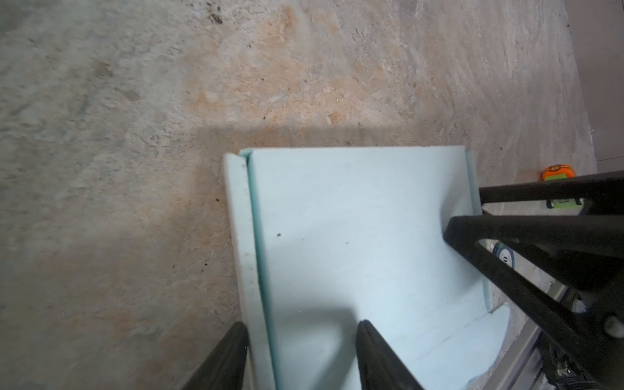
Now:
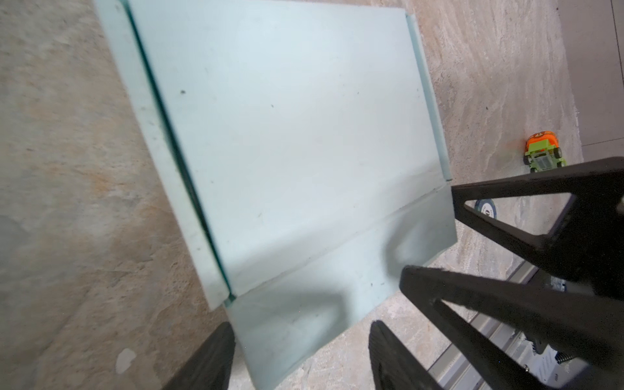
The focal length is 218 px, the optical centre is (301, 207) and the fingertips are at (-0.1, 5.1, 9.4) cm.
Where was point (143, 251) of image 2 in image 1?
[166, 383]
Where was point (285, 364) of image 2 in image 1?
out of view
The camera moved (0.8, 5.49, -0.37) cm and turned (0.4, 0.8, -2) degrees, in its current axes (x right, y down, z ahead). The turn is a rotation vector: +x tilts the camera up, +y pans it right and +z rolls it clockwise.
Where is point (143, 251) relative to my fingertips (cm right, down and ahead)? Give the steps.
Match in image 1: (166, 383)
Lens distortion: small
Without the rotation = (166, 383) rotated by (-0.4, -0.8, 2) degrees = (155, 382)
Disparity in y = 382 − 251 = 131 px
Pixels from centre = 382 − 207 = 175 px
Depth = (focal length × move down − pixels from centre × move ahead) ÷ disparity = (218 × 5.49 − 175 × (-0.37)) ÷ 131 = (1196.82 − (-64.75)) ÷ 131 = 1261.57 ÷ 131 = 9.6 cm
Right of the camera ≈ -6.9 cm
Down from the camera ≈ 1.8 cm
From the fingertips = (right, down, depth) − fingertips = (-6.9, 1.8, 9.6) − (-0.1, 5.1, 9.4) = (-6.8, -3.3, 0.2) cm
Between the fingers? no
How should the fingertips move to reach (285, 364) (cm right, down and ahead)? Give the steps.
Match in image 1: out of view, so can't triangulate
Depth by eye ≈ 9.0 cm
Right of the camera ≈ -0.6 cm
Down from the camera ≈ 6.1 cm
From the fingertips = (right, down, depth) − fingertips = (-0.6, 6.1, 9.0) − (-0.1, 5.1, 9.4) = (-0.5, 1.0, -0.4) cm
Between the fingers? yes
